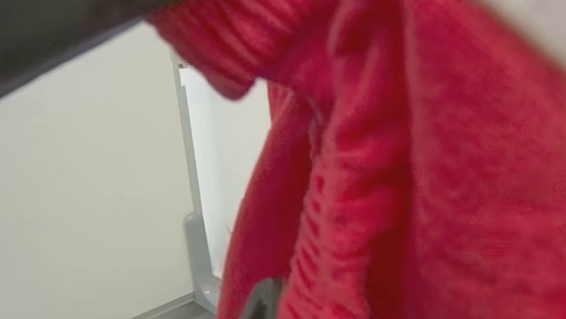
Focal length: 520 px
What is the distance between the camera and pixel <81, 316> in metres? Number only.
0.868
depth of pixel <212, 247>
Measure in metres. Number only.
0.989
From the viewpoint of this shot, is pixel <158, 311> under 2.1 m away? Yes or no?
yes
What's the spatial distance between pixel <24, 231> and pixel <81, 316> in metres? Number only.
0.175
Work out how far pixel <44, 236> is from the camera's viewpoint. Measure in metres. Number only.
0.819
How far away from the viewer does pixel <24, 231> sit in metres? Number only.
0.802
Estimate depth: pixel <148, 227>. Measure in metres. Number only.
0.917
From where this photo was taken, how far away is pixel <24, 218> in metres? Number only.
0.800
